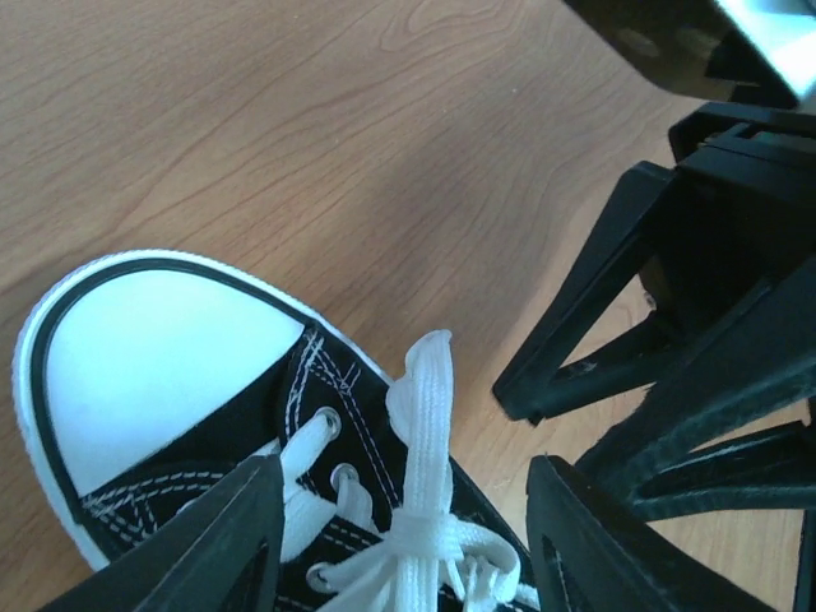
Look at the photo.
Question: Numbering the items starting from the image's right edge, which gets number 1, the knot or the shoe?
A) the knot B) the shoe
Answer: A) the knot

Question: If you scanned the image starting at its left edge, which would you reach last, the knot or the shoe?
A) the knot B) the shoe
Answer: A) the knot

